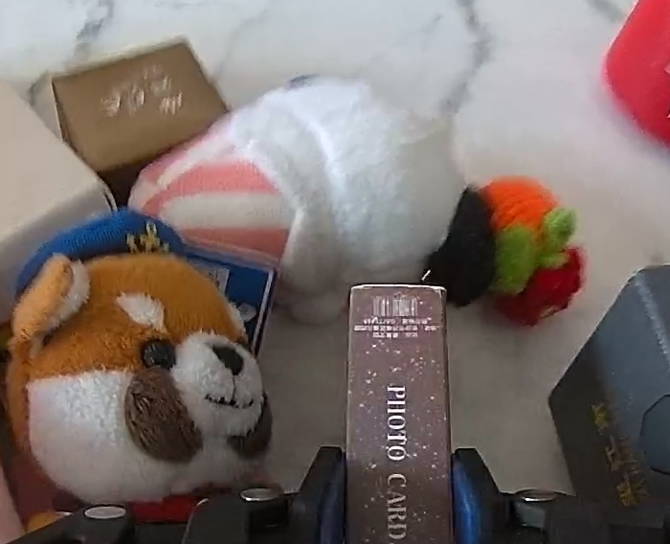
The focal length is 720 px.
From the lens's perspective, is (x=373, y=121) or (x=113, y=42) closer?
(x=373, y=121)

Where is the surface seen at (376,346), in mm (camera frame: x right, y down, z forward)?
(9, 16, 151)

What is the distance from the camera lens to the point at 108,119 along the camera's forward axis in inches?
9.65

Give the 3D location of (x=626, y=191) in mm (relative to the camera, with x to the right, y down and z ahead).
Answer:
(138, -40, 321)

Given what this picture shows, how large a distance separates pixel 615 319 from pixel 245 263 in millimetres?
107

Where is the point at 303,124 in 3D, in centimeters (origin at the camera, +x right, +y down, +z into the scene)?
(-1.0, -4.6, 21.9)

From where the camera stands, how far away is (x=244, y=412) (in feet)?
0.508

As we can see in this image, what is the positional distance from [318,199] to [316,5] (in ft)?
0.669

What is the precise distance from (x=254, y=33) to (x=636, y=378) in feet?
0.856

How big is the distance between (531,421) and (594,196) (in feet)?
0.406

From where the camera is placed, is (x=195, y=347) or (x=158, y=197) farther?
(x=158, y=197)

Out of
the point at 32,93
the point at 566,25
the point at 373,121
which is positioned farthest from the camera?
the point at 566,25

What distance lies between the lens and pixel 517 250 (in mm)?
239

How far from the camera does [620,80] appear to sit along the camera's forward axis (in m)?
0.336

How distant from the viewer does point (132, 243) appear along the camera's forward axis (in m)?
0.174

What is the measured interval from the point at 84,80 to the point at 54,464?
167 millimetres

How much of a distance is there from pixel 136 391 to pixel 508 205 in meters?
0.155

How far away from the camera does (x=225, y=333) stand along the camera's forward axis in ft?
0.539

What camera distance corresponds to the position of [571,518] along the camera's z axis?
0.293ft

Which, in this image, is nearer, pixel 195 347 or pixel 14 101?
pixel 195 347

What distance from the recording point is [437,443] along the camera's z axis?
0.452ft

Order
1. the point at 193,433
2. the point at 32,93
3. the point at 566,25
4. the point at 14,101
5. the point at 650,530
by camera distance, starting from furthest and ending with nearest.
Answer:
the point at 566,25 > the point at 32,93 > the point at 14,101 > the point at 193,433 > the point at 650,530

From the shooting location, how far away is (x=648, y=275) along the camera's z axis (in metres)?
0.178
